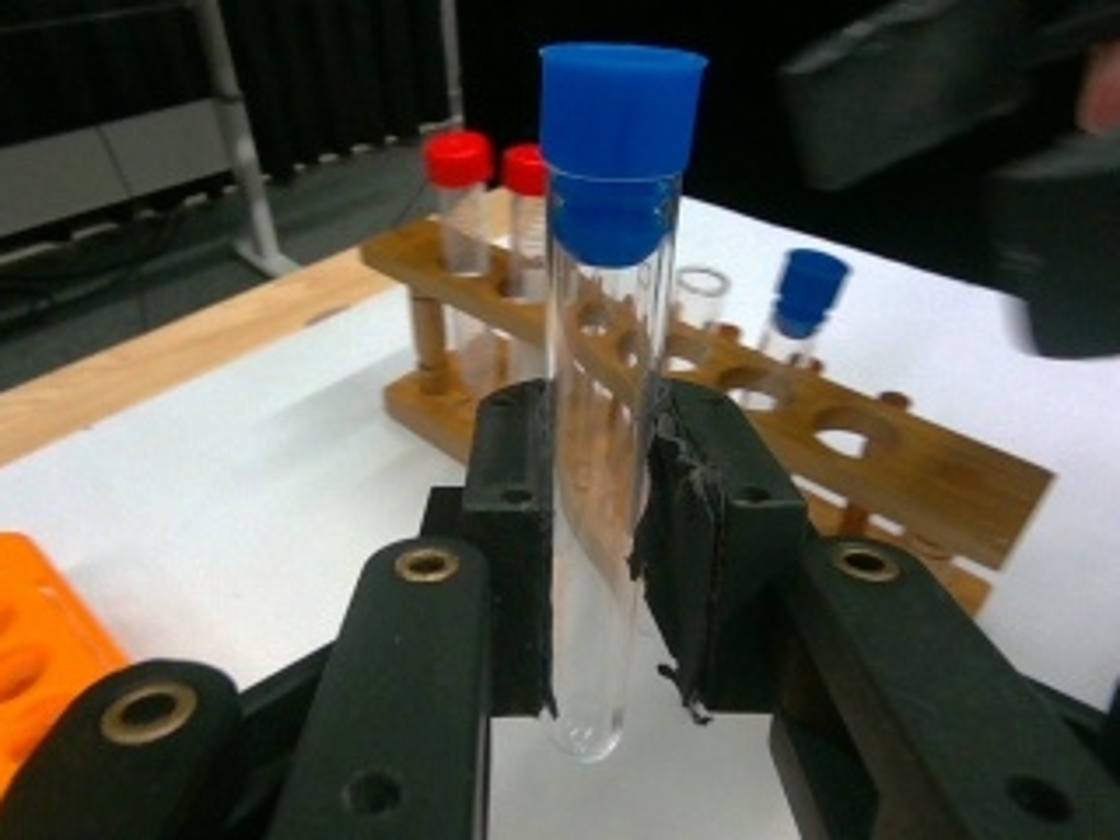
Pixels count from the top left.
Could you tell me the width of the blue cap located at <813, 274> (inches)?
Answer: 0.6 in wide.
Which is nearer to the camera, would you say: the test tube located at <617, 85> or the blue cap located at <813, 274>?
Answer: the test tube
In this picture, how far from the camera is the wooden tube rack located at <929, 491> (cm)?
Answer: Looks like 18.4 cm.
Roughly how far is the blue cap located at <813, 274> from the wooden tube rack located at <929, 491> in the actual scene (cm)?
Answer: It comes to 6.0 cm.
